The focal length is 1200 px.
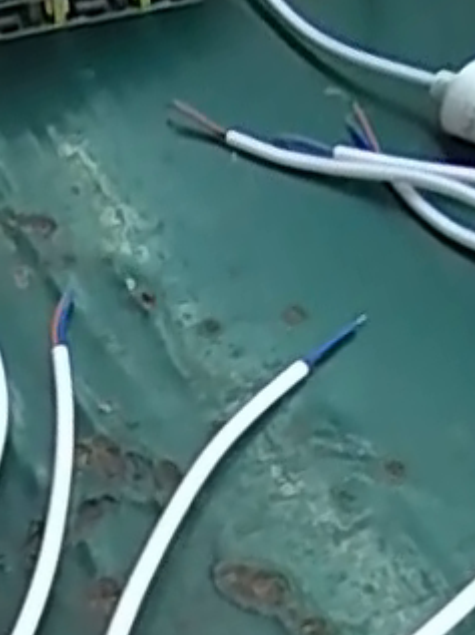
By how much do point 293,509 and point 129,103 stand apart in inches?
8.00

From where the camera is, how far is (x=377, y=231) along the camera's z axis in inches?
15.89

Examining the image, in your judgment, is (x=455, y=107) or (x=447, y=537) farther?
(x=455, y=107)

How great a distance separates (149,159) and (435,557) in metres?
0.187

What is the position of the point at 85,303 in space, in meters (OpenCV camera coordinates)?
(-0.049, -0.004, 0.384)

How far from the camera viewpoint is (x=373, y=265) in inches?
15.37

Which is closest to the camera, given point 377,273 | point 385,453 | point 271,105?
point 385,453

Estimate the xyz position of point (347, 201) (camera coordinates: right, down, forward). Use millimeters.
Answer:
(38, -39, 413)

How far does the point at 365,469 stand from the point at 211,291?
8.5 centimetres

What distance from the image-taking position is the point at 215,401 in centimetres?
35.5

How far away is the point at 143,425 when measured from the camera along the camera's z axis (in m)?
0.351

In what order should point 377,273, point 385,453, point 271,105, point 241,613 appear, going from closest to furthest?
point 241,613 < point 385,453 < point 377,273 < point 271,105

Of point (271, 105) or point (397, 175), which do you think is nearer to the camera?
point (397, 175)

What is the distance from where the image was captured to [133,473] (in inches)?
13.29

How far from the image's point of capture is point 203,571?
315 millimetres

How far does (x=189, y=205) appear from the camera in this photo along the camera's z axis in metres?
0.415

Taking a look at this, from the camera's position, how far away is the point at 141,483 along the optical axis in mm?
335

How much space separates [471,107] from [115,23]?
6.31 inches

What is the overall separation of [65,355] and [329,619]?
0.118m

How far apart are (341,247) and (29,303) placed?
0.340 ft

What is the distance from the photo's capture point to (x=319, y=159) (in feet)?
1.380

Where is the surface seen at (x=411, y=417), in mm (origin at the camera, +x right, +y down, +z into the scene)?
(51, 29, 348)
